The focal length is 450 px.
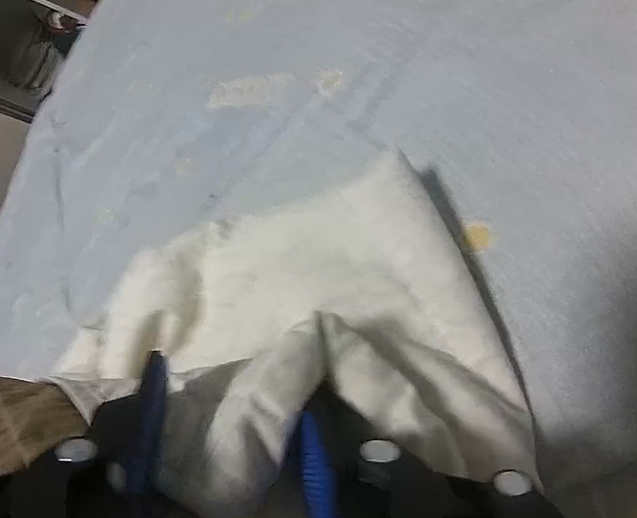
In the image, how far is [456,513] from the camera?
0.07 meters

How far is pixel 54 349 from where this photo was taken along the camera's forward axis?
1.329 ft

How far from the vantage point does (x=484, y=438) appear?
0.368ft

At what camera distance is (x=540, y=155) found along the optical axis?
14.0 cm

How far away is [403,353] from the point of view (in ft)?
0.44

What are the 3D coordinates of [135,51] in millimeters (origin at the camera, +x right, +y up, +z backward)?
(-196, 235, -432)

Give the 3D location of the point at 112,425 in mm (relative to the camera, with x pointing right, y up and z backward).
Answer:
(-42, -35, -82)

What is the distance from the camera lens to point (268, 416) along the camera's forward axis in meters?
0.10

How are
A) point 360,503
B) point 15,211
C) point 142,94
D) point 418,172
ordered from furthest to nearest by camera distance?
point 15,211 → point 142,94 → point 418,172 → point 360,503

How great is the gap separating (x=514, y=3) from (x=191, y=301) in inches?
7.89

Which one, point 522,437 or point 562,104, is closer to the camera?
point 522,437

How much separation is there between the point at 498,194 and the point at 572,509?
10.6 centimetres

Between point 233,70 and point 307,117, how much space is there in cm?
9.7

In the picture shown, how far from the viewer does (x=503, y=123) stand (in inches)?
5.99

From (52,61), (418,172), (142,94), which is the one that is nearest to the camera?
(418,172)

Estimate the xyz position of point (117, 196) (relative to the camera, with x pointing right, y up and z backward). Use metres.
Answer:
(-0.173, 0.055, -0.359)

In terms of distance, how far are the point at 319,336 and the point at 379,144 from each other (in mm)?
101

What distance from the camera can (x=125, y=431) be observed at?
0.262 ft

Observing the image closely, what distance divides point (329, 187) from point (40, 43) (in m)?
1.65

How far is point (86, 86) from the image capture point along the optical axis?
0.52m

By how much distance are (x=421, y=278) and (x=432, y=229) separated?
1.7 cm

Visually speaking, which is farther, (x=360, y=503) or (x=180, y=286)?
(x=180, y=286)
